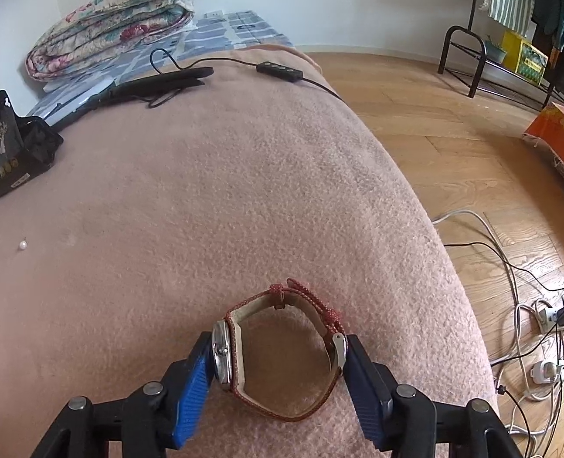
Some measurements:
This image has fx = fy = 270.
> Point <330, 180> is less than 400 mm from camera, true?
yes
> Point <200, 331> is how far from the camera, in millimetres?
128 mm.
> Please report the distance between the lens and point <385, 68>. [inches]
47.3 in, roughly.
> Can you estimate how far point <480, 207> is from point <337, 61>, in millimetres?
1095 mm
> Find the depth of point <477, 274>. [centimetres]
About 47.9 cm.
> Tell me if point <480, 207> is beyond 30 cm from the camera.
yes
